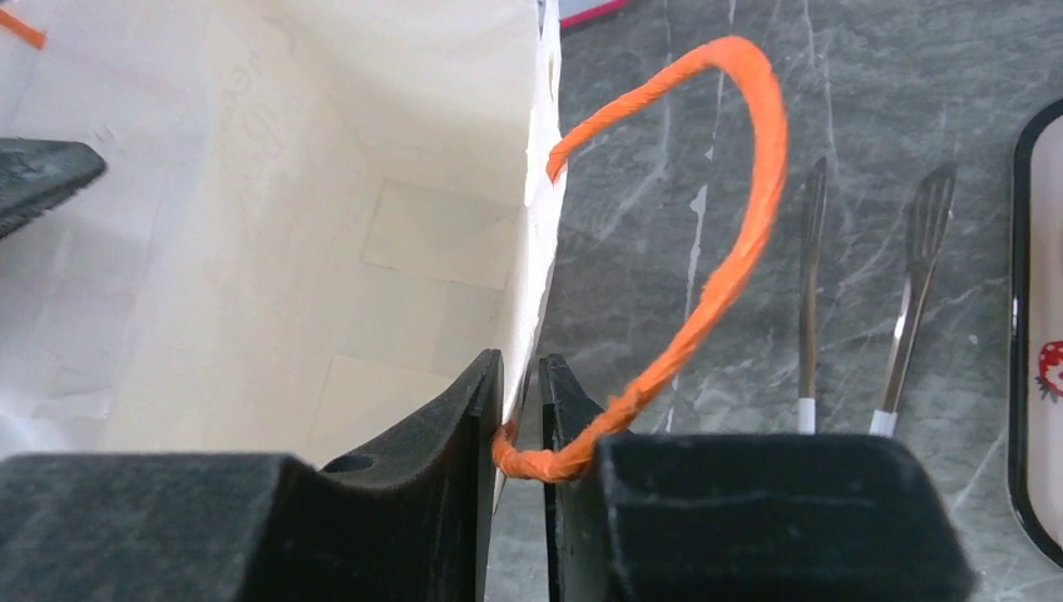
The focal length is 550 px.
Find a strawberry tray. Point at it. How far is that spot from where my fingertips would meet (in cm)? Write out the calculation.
Where the fingertips would meet: at (520, 366), depth ≈ 14.9 cm
Strawberry tray: at (1034, 419), depth ≈ 28.8 cm
Forward = object depth - fingertip depth = 28.8 - 14.9 = 13.9 cm
Right of the fingertips ≈ 27.0 cm
Down from the fingertips ≈ 4.6 cm
Straight-line distance = sqrt(forward^2 + right^2 + down^2) = sqrt(13.9^2 + 27.0^2 + 4.6^2) = 30.7 cm
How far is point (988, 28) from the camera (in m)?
0.344
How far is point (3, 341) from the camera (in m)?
0.164
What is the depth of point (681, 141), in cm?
39.3
